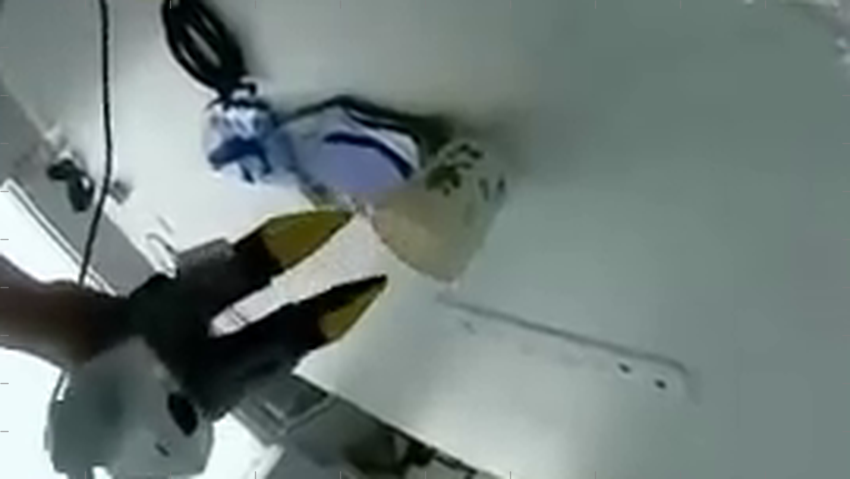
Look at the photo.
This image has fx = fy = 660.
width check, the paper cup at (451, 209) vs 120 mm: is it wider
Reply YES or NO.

NO.

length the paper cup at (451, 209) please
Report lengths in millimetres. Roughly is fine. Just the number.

89

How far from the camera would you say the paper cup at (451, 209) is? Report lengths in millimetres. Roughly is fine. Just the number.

392

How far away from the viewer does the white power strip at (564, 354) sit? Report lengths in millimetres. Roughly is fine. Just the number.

615

